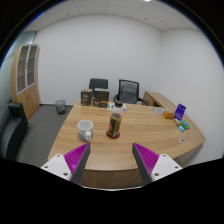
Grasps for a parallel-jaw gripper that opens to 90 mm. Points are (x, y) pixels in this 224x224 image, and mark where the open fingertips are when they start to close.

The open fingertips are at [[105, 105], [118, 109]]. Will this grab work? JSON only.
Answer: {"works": false, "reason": "slips"}

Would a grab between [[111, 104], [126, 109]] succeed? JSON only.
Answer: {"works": true}

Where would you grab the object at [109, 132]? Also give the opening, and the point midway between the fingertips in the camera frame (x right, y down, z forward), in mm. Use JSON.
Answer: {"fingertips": [[110, 105], [126, 108]], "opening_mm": 82, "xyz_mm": [28, -21, 430]}

